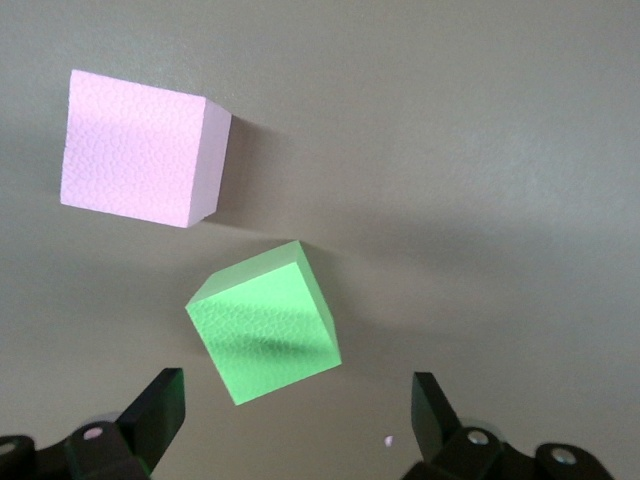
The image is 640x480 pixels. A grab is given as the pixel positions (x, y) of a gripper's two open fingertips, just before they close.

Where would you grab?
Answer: [[202, 346], [347, 297]]

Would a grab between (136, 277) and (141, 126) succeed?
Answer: No

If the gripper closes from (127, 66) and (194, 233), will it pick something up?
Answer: Yes

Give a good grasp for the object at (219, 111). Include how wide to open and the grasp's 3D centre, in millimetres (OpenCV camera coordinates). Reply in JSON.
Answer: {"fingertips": [[152, 230], [172, 74]], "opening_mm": 81, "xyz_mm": [-85, -47, 202]}

